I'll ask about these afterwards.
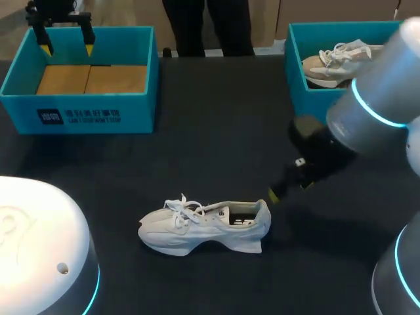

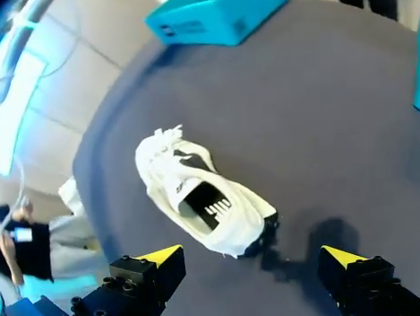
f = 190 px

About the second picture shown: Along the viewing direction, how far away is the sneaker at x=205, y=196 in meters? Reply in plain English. The distance from the camera to the sneaker at x=205, y=196 is 0.269 m.
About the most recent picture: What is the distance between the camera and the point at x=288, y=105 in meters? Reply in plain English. Relative to the camera, the point at x=288, y=105 sits at a depth of 0.291 m.
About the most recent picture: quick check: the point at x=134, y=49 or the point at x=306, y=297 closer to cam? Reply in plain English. Of the point at x=134, y=49 and the point at x=306, y=297, the camera is closer to the point at x=306, y=297.
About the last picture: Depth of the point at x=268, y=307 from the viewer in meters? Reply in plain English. As far as I can tell, the point at x=268, y=307 is 0.199 m from the camera.
